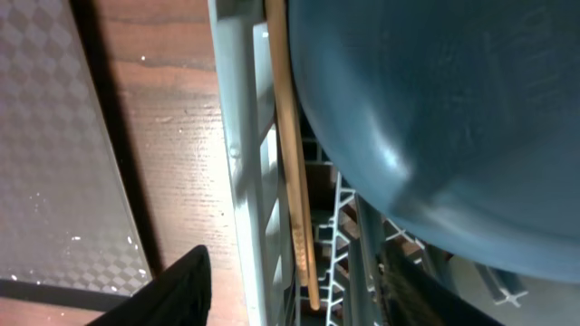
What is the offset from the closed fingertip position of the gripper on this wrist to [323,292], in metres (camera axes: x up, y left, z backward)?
(-0.077, -0.031, -0.155)

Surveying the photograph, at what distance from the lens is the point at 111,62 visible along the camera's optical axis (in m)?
0.196

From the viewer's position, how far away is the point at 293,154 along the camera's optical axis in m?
0.134

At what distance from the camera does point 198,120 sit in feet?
0.682

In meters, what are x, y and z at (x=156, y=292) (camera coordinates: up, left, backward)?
(-0.029, 0.028, -0.063)

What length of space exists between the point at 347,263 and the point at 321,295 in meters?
0.046

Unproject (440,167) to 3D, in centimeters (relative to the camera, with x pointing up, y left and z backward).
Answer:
(-0.2, -4.8, -9.1)

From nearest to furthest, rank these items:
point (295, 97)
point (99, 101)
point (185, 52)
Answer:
1. point (295, 97)
2. point (185, 52)
3. point (99, 101)

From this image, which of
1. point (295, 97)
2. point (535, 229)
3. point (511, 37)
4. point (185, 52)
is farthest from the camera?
point (185, 52)

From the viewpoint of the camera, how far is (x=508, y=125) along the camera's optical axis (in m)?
0.080

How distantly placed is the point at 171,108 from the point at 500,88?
19.0cm

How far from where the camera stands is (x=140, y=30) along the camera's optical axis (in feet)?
0.602

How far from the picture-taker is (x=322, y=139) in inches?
4.58

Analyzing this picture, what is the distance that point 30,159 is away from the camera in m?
0.243

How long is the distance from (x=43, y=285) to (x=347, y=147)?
39.9cm

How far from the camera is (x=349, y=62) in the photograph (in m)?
0.087

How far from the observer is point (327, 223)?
0.209 meters

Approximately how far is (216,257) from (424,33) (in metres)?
0.252

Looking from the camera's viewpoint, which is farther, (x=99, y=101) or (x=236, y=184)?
(x=99, y=101)

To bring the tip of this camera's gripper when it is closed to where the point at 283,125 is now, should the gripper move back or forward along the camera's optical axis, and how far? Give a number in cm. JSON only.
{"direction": "forward", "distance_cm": 2.9}

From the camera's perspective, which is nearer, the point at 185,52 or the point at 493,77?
the point at 493,77

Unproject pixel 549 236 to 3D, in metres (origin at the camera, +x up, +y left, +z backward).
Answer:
(-0.024, -0.082, -0.091)

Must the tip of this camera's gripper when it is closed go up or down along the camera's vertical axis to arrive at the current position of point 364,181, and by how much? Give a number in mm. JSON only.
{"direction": "up", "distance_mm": 27}

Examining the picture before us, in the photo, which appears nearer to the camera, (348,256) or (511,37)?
(511,37)

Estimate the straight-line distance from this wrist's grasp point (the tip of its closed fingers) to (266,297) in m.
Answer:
0.050

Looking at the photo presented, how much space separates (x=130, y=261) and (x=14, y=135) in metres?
0.146

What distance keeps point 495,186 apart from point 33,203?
0.348 m
